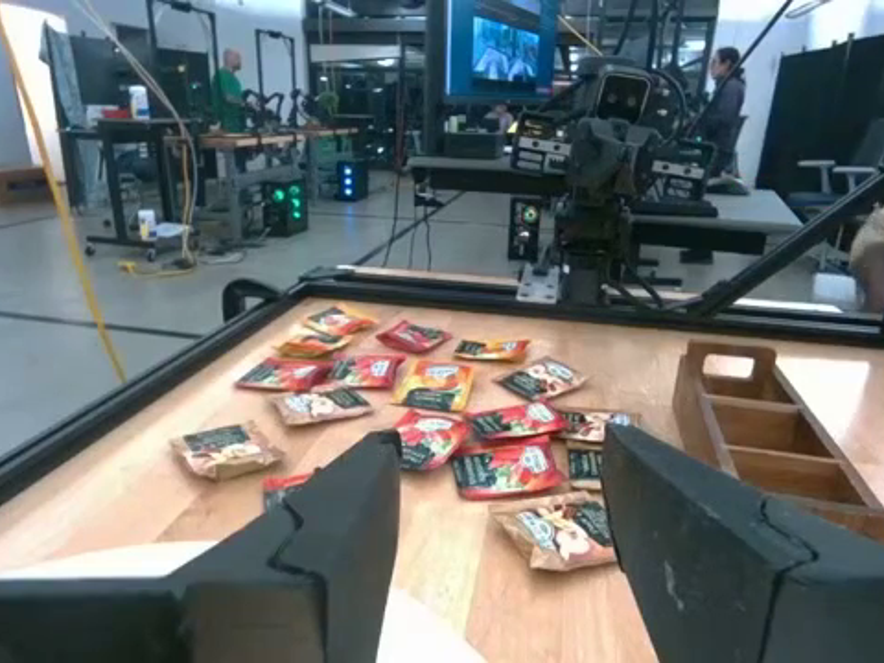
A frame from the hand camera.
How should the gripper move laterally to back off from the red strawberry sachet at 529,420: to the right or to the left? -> left
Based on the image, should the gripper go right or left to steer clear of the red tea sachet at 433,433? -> right
